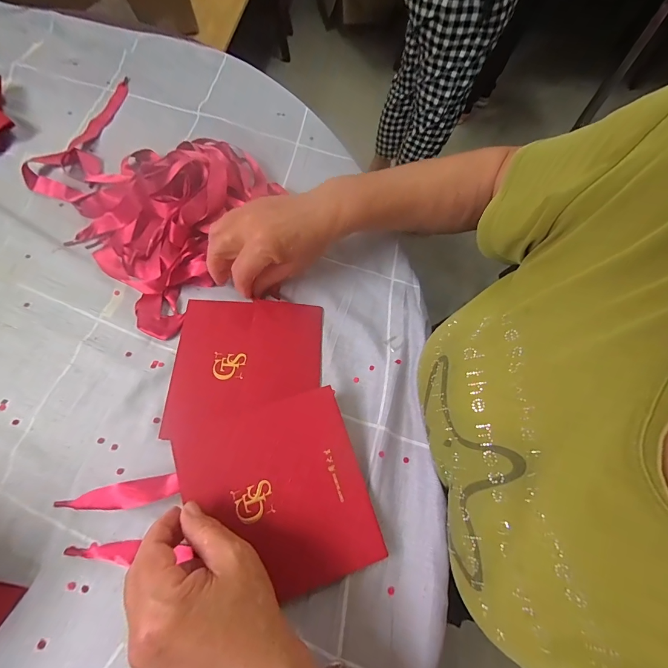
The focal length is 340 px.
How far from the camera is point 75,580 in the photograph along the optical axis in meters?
0.260

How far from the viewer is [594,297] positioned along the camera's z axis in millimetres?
193

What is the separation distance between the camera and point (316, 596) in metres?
0.259

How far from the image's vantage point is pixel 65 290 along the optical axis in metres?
0.367

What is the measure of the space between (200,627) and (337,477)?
0.417 feet

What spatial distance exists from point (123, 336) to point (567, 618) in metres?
0.410

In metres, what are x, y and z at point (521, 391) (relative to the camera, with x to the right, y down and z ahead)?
(0.126, 0.038, 0.226)

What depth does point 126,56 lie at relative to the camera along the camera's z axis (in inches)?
21.63

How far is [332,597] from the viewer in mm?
260

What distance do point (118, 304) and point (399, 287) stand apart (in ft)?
0.992

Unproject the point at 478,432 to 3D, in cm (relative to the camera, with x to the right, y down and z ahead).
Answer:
(10.5, 7.1, 24.5)

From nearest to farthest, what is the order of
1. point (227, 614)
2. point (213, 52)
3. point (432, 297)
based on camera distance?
point (227, 614)
point (213, 52)
point (432, 297)

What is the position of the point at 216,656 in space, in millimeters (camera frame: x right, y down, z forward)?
(-62, 171, 178)

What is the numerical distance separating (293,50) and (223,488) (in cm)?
272.6

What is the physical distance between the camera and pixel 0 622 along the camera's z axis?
247 millimetres

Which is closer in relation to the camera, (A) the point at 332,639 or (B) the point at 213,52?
(A) the point at 332,639

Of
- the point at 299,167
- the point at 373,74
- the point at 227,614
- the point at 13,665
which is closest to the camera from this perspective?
the point at 227,614

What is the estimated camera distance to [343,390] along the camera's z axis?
1.064ft

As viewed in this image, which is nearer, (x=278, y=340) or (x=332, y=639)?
(x=332, y=639)

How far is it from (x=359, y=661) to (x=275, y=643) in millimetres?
98

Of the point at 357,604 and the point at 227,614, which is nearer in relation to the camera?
the point at 227,614

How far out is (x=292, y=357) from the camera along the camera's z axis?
1.086 feet

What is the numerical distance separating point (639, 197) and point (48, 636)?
0.474 metres
